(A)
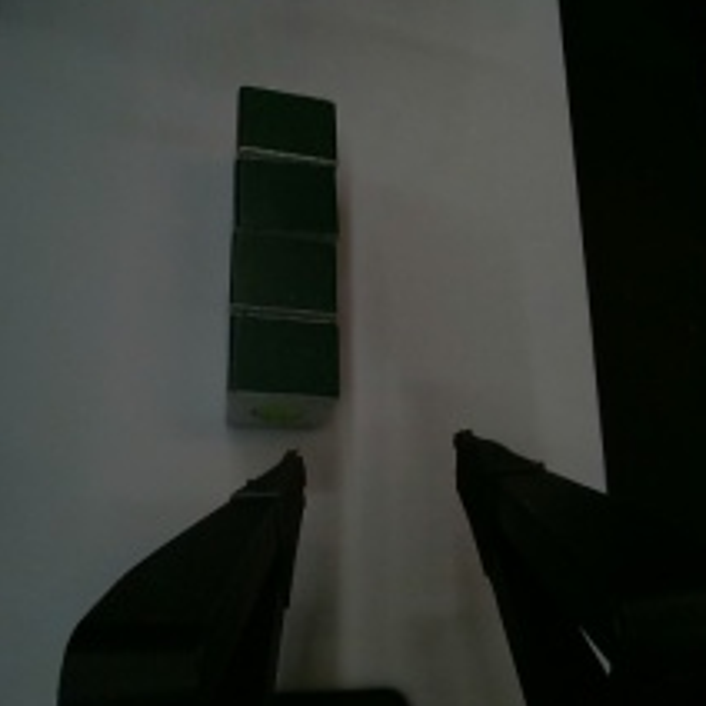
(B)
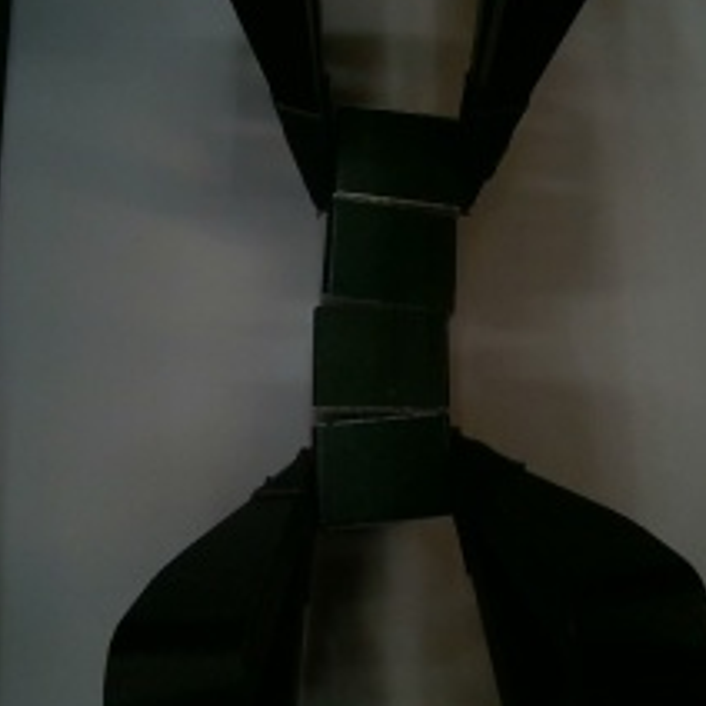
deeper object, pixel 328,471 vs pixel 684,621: Pixel 328,471.
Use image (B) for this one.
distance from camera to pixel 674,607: 7.0 centimetres.
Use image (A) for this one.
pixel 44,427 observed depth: 17.5 centimetres.
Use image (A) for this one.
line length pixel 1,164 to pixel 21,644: 12.4 centimetres.
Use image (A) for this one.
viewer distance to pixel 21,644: 16.0 centimetres.
